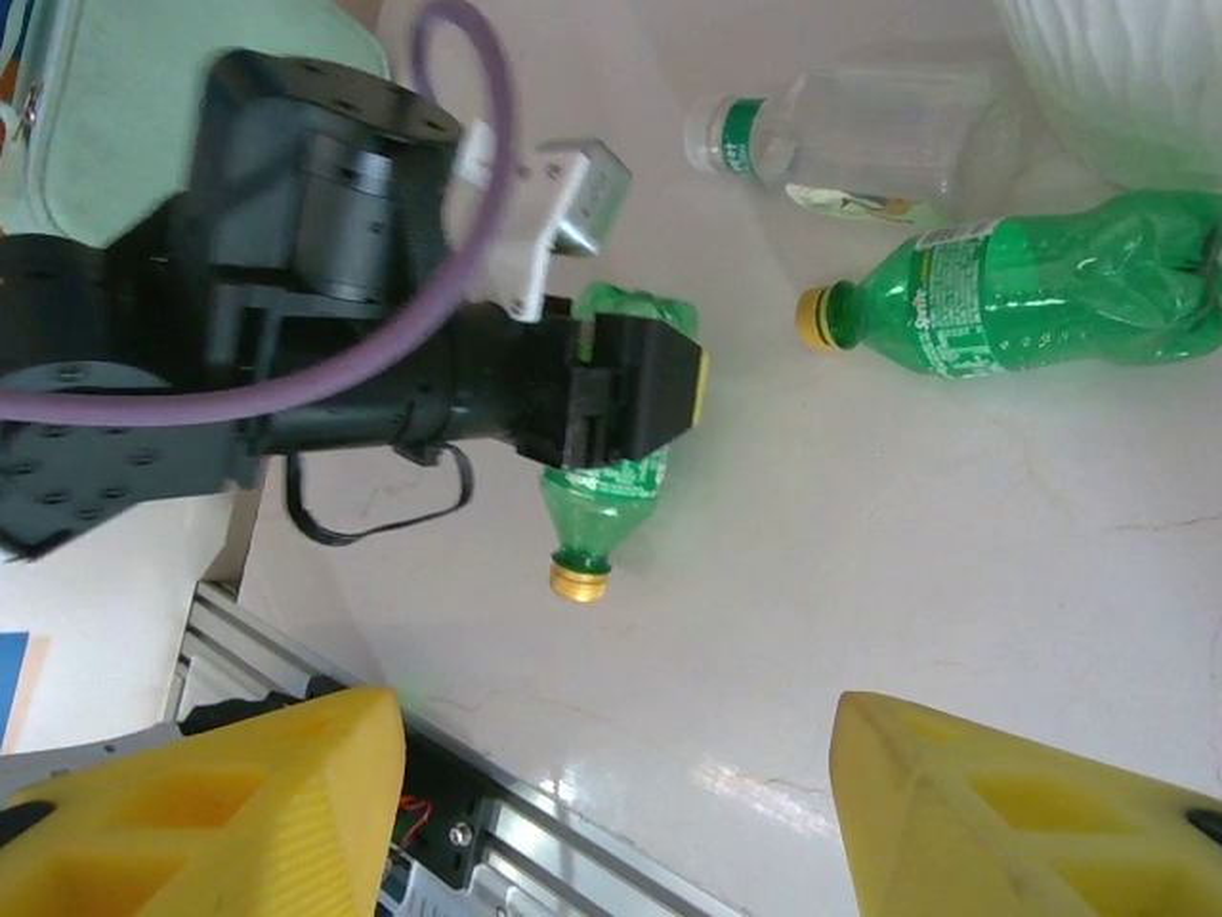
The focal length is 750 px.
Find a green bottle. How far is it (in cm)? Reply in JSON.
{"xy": [1114, 281], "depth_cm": 25.3}
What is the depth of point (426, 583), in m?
0.523
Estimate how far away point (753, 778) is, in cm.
36.6
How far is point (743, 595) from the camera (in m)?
0.383
